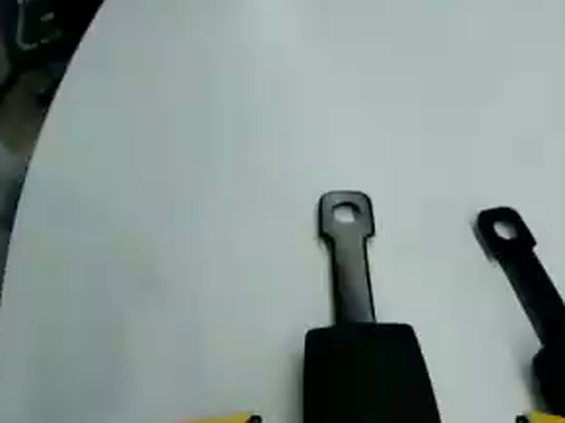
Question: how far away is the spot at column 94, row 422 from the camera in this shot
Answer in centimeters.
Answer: Maybe 23.7 cm.

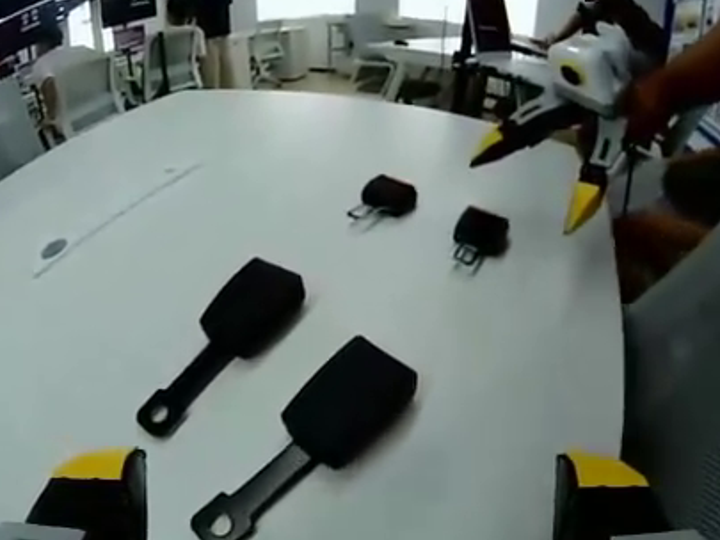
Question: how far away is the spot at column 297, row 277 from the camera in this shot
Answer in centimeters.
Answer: Maybe 27.1 cm.

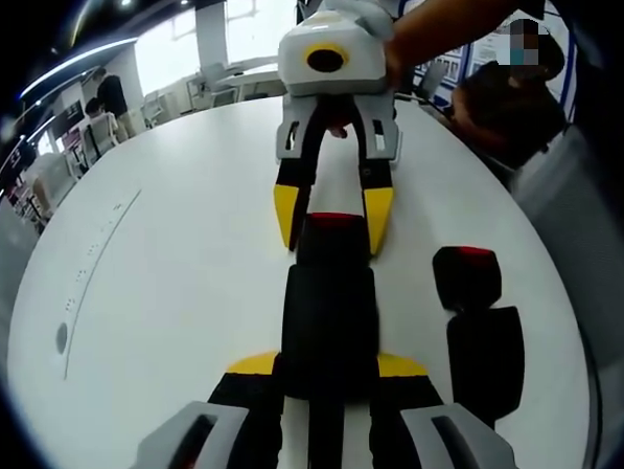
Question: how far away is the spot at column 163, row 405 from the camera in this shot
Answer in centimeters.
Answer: Maybe 9.0 cm.

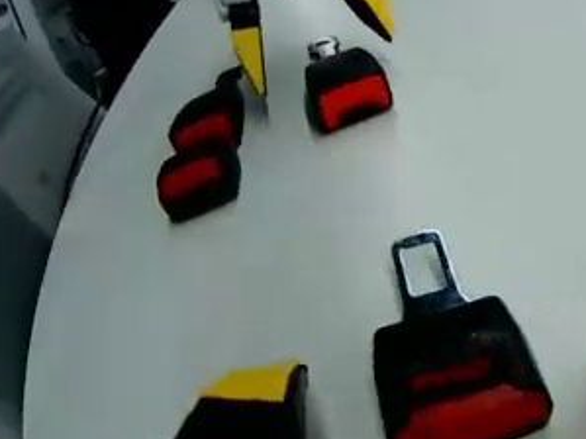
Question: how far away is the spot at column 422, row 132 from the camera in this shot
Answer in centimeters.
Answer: Maybe 22.7 cm.

